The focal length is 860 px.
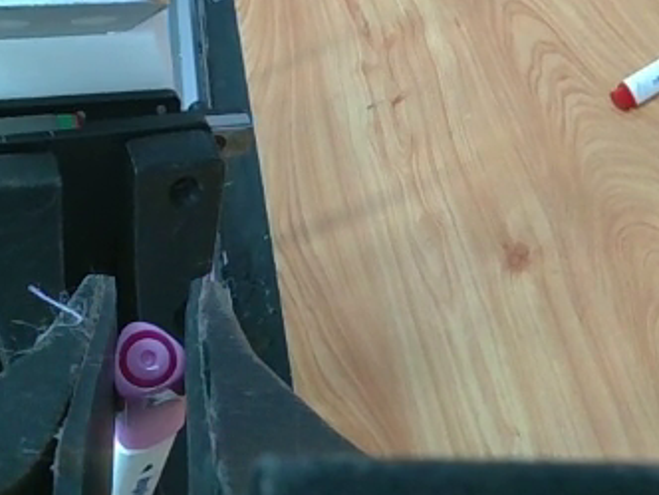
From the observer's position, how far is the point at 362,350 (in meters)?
0.406

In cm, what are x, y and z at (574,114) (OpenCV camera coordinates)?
(11.6, -6.5, 43.5)

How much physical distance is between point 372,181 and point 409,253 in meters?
0.054

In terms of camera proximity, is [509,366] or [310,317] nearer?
[509,366]

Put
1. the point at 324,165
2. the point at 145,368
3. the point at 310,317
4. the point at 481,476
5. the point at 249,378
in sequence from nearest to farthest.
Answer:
the point at 481,476
the point at 249,378
the point at 145,368
the point at 310,317
the point at 324,165

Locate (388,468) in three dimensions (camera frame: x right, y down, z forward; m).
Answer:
(0.002, 0.009, 0.035)

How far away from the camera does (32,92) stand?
0.188 meters

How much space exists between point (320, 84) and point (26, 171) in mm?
364

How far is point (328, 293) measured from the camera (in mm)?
434

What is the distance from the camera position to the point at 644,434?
339 mm

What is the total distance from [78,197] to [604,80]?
1.046ft

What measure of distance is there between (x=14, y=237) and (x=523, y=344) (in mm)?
252

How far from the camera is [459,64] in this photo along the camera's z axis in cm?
48.6

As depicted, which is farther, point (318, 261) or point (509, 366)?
point (318, 261)

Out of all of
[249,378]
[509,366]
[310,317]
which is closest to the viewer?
[249,378]

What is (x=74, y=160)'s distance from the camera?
0.187 m

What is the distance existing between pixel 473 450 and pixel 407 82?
0.221 metres

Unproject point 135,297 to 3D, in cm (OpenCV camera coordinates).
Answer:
(-4.6, 1.2, 19.7)

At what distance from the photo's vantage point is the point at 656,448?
1.100ft

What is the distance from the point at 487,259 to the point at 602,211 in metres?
0.053

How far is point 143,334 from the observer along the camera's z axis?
0.125 metres

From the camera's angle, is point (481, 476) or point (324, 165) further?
point (324, 165)

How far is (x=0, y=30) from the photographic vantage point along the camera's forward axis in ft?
0.549
